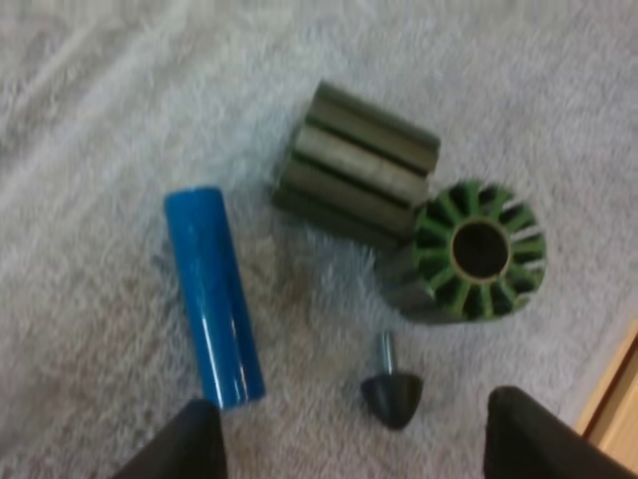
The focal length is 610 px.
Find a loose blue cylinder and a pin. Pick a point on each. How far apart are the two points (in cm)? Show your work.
Loose blue cylinder: pixel (215, 297), depth ~ 17.8 cm
Pin: pixel (392, 392), depth ~ 18.6 cm
Difference in the image plane ~ 6.0 cm
Depth difference = 18.6 - 17.8 = 0.8 cm
Distance = sqrt(difference in the image plane**2 + depth difference**2) = sqrt(6.0**2 + 0.8**2) = 6.1 cm
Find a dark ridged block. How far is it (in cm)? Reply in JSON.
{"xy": [357, 166], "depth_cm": 17.5}
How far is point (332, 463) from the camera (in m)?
0.194
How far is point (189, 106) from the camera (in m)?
0.200
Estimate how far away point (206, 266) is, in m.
0.179
